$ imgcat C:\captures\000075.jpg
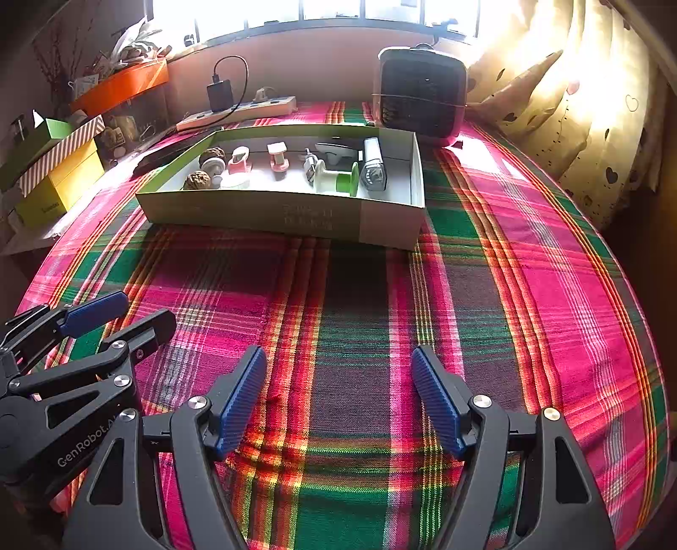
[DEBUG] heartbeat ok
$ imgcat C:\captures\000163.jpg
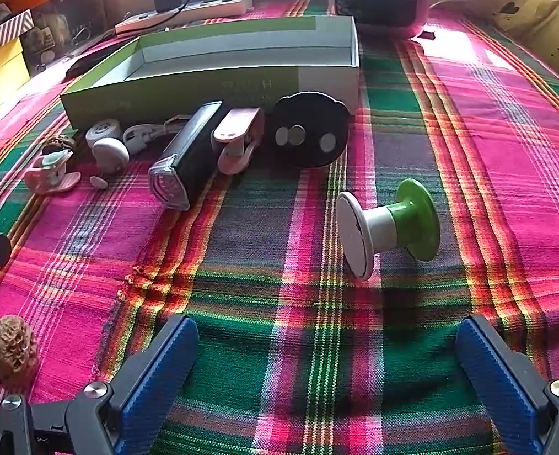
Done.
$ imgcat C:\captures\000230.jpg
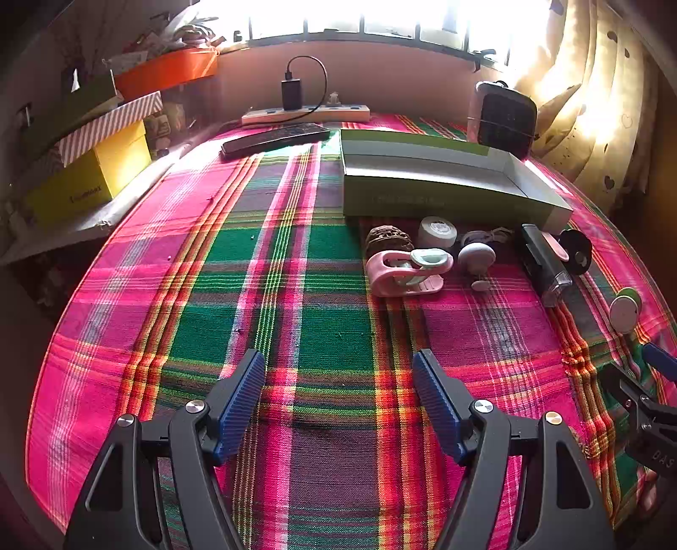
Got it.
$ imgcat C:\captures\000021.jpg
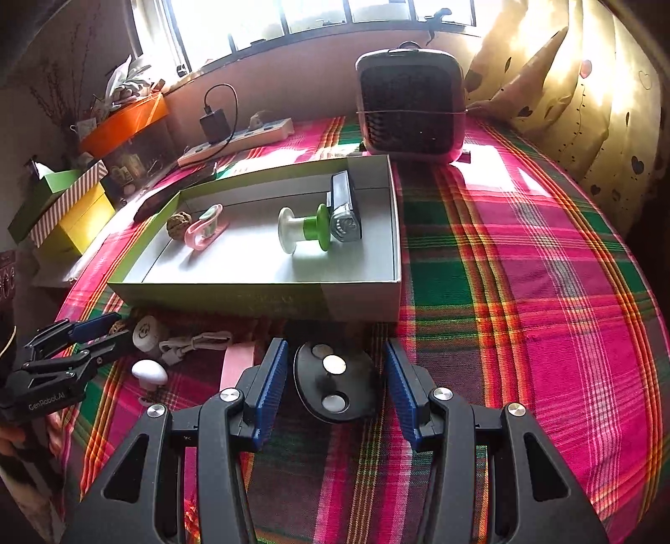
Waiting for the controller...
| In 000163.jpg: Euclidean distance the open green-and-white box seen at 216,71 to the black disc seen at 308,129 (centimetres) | 8 |
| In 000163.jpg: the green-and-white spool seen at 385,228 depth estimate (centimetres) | 12 |
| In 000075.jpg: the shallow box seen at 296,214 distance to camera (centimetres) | 16 |
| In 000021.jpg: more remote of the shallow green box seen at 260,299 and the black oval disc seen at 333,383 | shallow green box |
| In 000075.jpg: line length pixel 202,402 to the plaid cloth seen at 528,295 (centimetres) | 19 |
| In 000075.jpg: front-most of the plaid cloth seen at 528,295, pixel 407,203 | plaid cloth seen at 528,295 |
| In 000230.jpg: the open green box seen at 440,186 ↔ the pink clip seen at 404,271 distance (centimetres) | 9 |
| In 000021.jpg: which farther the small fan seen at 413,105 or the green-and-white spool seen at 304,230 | small fan |
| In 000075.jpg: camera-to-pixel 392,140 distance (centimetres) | 24 |
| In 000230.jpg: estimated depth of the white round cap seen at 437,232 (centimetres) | 16 |
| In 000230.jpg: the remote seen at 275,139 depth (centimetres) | 32 |
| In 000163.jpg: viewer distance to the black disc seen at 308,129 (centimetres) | 17 |
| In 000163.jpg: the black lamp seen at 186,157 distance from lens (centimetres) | 16 |
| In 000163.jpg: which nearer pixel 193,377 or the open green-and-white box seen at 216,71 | pixel 193,377 |
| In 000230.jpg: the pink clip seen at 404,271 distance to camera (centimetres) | 14 |
